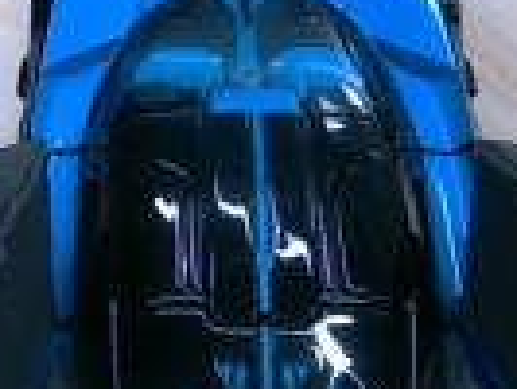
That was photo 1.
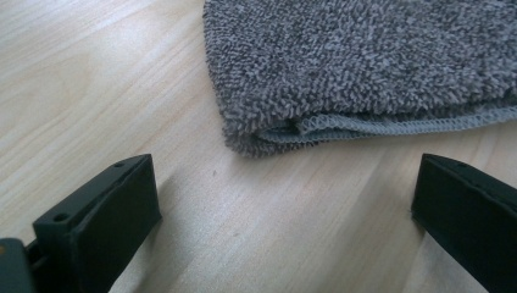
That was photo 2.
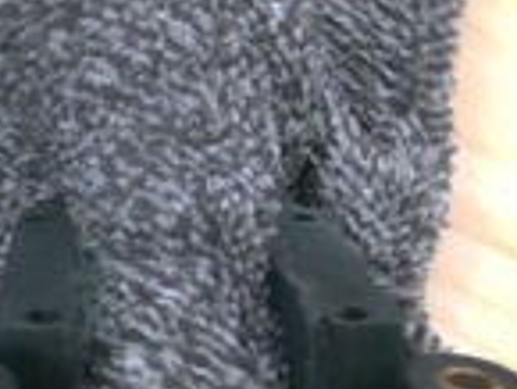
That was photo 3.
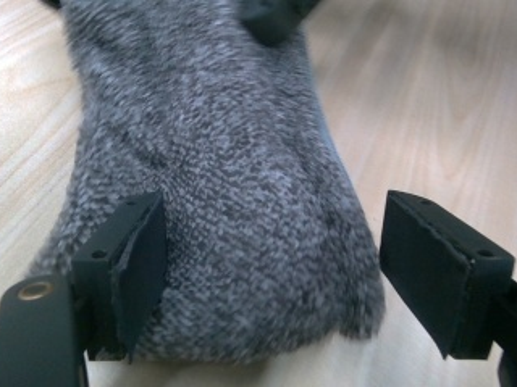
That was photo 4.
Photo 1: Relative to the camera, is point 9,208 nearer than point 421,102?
yes
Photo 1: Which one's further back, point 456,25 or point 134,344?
I think point 456,25.
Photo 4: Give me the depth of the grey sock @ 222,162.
Looks like 92 mm.
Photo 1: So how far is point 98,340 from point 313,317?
Best guess: 23 mm.
